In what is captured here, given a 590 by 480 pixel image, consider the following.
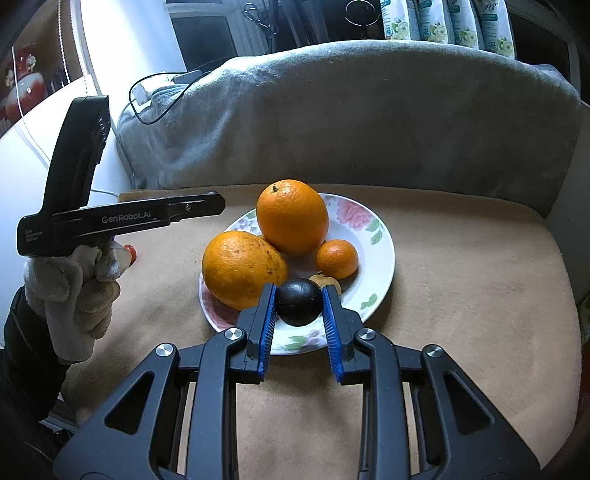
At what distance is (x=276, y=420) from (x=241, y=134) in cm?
30.1

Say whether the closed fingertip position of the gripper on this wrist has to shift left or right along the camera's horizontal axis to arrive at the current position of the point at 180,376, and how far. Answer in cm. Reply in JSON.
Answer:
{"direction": "left", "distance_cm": 4.1}

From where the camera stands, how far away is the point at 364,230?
0.685ft

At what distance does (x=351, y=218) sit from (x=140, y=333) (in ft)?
0.891

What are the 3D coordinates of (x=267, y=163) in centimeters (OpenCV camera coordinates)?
(-3.8, -9.3, 28.7)

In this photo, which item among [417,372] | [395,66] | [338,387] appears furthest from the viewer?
[395,66]

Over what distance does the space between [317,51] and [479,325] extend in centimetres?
29.7

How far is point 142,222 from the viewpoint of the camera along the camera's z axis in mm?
116

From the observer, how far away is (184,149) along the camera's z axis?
32.0 centimetres

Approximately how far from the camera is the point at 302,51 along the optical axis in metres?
0.187

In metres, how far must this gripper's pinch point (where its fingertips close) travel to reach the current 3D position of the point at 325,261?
0.061

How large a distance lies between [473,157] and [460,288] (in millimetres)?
144

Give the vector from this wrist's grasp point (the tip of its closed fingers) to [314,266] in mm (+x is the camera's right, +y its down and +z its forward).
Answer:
(16, -6, 84)

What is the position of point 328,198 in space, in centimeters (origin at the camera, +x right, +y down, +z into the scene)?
(3.5, -3.8, 24.6)

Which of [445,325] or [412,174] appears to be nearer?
[445,325]

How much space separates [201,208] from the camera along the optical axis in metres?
0.179

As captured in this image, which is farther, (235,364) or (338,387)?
(338,387)

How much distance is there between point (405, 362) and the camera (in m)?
0.063

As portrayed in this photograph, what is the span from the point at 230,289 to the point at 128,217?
8.7 cm

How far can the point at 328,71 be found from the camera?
0.613 ft

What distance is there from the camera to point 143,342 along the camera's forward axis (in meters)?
0.189

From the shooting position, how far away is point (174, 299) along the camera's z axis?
229 mm

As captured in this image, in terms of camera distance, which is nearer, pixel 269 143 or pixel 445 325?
pixel 445 325

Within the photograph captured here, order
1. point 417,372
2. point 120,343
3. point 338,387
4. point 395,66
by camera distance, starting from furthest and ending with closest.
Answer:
point 120,343, point 395,66, point 338,387, point 417,372

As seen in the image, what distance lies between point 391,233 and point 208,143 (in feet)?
0.887

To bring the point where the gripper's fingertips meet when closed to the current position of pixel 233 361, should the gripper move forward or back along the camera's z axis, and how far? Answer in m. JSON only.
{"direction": "back", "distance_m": 0.063}

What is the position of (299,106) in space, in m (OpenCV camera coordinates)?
(0.003, -0.140, 0.223)
